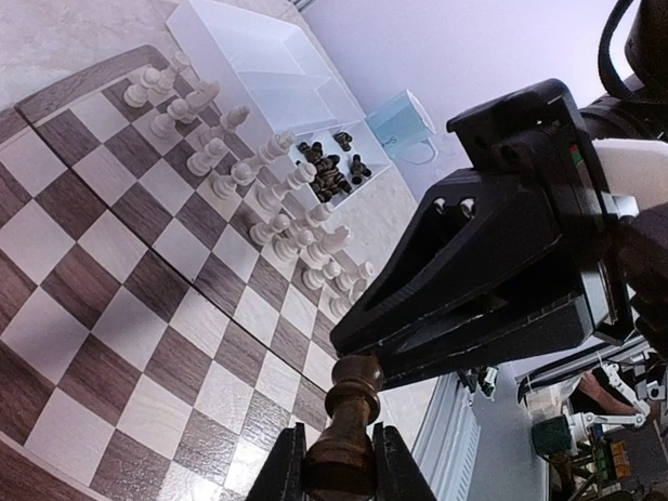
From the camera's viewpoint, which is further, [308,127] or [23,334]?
[308,127]

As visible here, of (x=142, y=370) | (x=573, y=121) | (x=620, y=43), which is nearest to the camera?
(x=573, y=121)

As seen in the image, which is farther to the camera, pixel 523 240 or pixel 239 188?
pixel 239 188

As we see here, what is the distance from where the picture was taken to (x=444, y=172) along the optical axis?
2.466 feet

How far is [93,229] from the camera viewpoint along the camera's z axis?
16.1cm

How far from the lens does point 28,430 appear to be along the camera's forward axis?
100 mm

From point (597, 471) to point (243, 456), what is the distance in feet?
13.539

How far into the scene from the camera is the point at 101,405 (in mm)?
130

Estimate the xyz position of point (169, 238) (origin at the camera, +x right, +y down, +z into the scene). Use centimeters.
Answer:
(-9.1, -0.7, 19.8)

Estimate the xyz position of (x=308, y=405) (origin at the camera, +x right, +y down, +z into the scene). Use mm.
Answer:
(-16, 98, 228)

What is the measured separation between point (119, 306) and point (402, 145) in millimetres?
485

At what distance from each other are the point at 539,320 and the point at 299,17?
0.773m

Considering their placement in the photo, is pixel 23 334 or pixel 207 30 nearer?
pixel 23 334

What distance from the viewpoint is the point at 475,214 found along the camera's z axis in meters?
0.108

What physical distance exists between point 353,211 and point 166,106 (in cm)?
27.2

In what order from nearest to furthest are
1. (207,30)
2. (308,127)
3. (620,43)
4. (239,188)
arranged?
1. (239,188)
2. (207,30)
3. (308,127)
4. (620,43)

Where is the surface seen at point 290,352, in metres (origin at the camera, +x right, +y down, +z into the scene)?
(-0.028, 0.065, 0.237)

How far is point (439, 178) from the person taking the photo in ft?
2.493

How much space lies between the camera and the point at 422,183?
77.0cm

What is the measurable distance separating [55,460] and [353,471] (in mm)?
119

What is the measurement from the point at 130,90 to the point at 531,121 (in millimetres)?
225

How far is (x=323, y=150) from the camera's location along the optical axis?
468 mm

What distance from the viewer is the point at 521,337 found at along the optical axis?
0.104m
